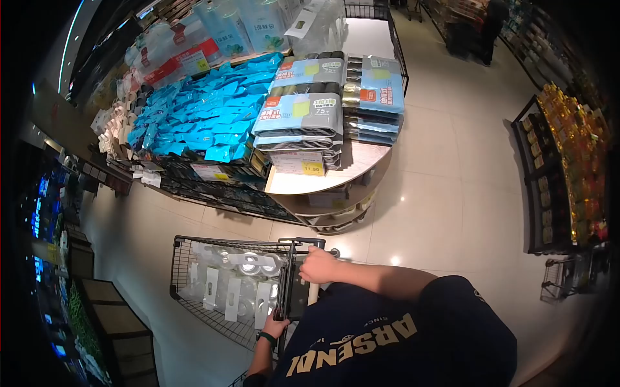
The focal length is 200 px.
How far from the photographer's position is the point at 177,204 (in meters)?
1.80

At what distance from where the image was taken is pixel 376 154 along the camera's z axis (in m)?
0.56

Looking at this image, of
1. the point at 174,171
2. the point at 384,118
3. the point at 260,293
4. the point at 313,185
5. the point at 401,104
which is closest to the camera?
the point at 401,104

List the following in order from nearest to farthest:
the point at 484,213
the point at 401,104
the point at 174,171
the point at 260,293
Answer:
the point at 401,104
the point at 260,293
the point at 174,171
the point at 484,213

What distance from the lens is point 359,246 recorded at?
1.43 meters

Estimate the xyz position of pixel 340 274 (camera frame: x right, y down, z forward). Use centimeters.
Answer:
(5.7, 19.7, 46.0)

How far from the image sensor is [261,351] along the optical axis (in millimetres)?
421

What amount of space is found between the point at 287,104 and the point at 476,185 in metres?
1.72

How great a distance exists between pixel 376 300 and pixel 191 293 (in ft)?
2.96

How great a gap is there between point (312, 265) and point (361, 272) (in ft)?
0.43

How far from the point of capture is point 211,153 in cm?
46.0

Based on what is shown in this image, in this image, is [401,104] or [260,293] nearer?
[401,104]

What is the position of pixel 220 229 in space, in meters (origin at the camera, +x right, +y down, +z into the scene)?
(-0.885, 0.316, 1.637)

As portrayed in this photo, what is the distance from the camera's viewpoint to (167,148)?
1.656ft

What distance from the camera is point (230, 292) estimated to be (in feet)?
2.49

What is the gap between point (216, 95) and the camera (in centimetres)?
54.6

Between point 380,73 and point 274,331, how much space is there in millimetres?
796

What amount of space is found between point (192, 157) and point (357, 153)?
53.2 centimetres

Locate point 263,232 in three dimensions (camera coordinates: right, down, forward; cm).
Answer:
(-43.2, 30.0, 153.8)

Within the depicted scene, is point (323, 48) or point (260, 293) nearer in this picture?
point (323, 48)

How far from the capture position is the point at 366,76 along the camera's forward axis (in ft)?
1.44

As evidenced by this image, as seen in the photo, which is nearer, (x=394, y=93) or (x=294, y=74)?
(x=394, y=93)

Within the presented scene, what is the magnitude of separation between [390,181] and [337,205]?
861 mm
